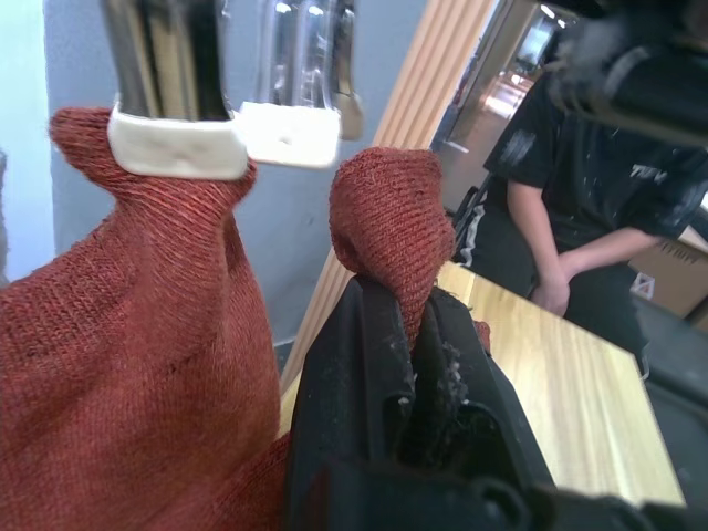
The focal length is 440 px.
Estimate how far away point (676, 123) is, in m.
0.079
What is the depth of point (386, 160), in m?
0.083
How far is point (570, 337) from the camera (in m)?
0.430
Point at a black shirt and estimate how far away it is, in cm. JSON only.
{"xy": [608, 179], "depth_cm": 92.8}
